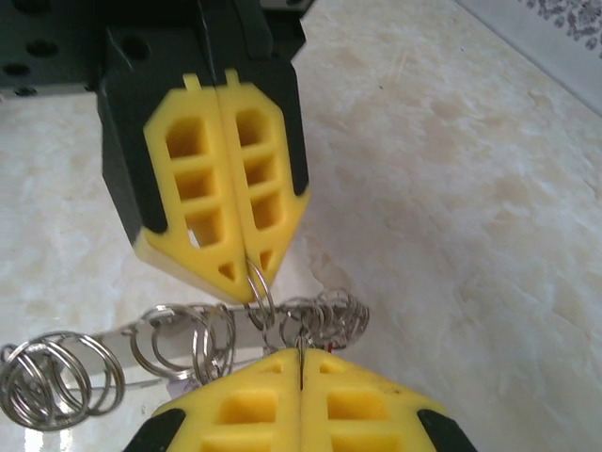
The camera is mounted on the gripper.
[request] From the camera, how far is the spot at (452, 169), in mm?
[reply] 387
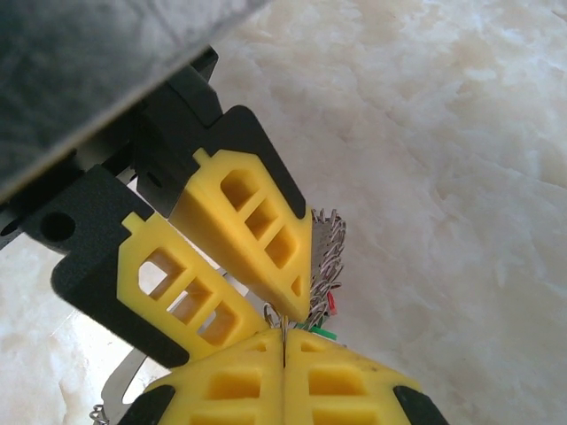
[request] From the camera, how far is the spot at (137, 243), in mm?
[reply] 80
